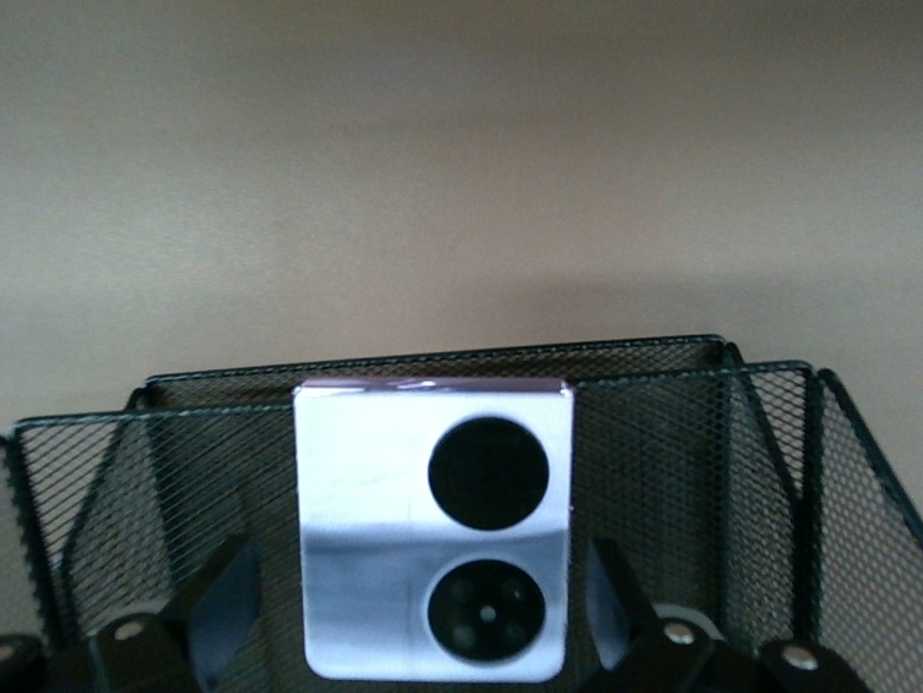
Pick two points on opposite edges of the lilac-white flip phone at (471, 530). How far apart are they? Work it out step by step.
Physical span: about 7.1 cm
Opposite edges: (300, 530), (570, 530)
Apparent span = 570 - 300 = 270 px
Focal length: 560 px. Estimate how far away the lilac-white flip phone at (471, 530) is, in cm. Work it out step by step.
Distance = focal length * physical span / apparent span = 560 * 7.1 / 270 = 14.7 cm
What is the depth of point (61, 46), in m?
0.216
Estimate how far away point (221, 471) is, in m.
0.237
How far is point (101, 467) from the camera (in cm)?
20.3
